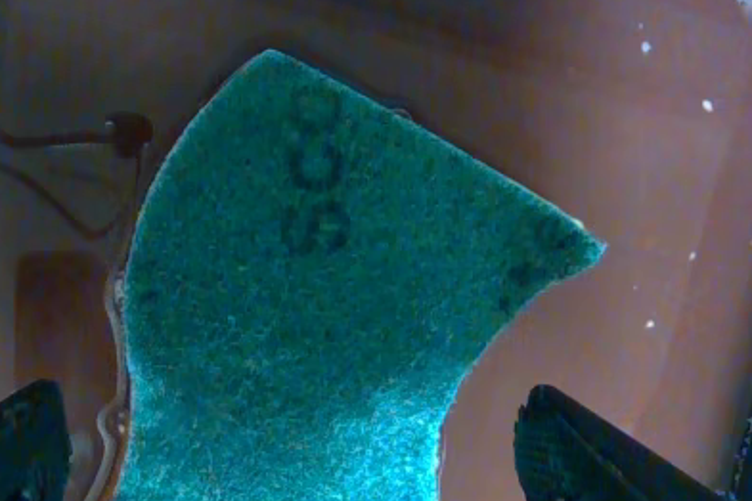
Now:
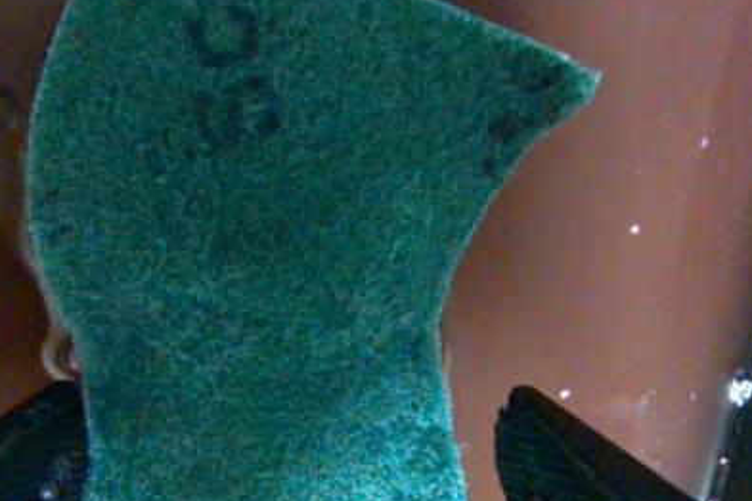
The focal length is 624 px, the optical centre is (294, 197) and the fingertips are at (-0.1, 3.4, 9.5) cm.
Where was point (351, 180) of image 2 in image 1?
[393, 297]
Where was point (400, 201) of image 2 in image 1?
[428, 320]
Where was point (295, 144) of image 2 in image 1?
[355, 260]
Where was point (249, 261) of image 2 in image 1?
[300, 348]
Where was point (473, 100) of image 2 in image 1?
[500, 249]
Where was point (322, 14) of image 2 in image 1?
[394, 163]
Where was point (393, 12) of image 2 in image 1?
[449, 170]
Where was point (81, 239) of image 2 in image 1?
[165, 304]
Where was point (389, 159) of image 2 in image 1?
[426, 285]
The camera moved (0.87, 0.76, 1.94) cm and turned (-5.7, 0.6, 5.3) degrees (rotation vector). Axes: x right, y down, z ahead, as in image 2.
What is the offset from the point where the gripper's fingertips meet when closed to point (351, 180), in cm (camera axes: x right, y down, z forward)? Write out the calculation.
Same point in image 1: (393, 297)
Lens distortion: small
Without the rotation = (393, 297) rotated by (5.7, -0.6, -5.3) degrees = (391, 225)
Parallax in y = 225 − 180 = 45 px
Pixels from centre = 225 − 197 = 28 px
Depth = (focal length × move down − pixels from centre × move ahead) / parallax = (624 × 0.76 − 28 × 1.94) / 45 = (474.24 − 54.32) / 45 = 419.92 / 45 = 9.3 cm
Right of the camera = (x − centre x) × depth / focal length = (351 − 294) × 9.3 / 624 = 0.8 cm
Down from the camera = (y − centre y) × depth / focal length = (180 − 197) × 9.3 / 624 = -0.3 cm
Offset = (right, down, depth) − fingertips = (0.8, -0.3, 9.3) − (-0.1, 3.4, 9.5) = (0.9, -3.7, -0.2) cm
Is that point where the fingertips would close? no
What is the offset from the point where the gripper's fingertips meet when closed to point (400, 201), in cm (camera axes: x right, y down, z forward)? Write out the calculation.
Same point in image 1: (428, 320)
Lens distortion: small
Without the rotation = (428, 320) rotated by (5.7, -0.6, -5.3) degrees = (427, 244)
Parallax in y = 244 − 201 = 43 px
Pixels from centre = 244 − 197 = 47 px
Depth = (focal length × move down − pixels from centre × move ahead) / parallax = (624 × 0.76 − 47 × 1.94) / 43 = (474.24 − 91.18) / 43 = 383.06 / 43 = 8.9 cm
Right of the camera = (x − centre x) × depth / focal length = (400 − 294) × 8.9 / 624 = 1.5 cm
Down from the camera = (y − centre y) × depth / focal length = (201 − 197) × 8.9 / 624 = 0.1 cm
Offset = (right, down, depth) − fingertips = (1.5, 0.1, 8.9) − (-0.1, 3.4, 9.5) = (1.6, -3.3, -0.6) cm
Is that point where the fingertips would close? no
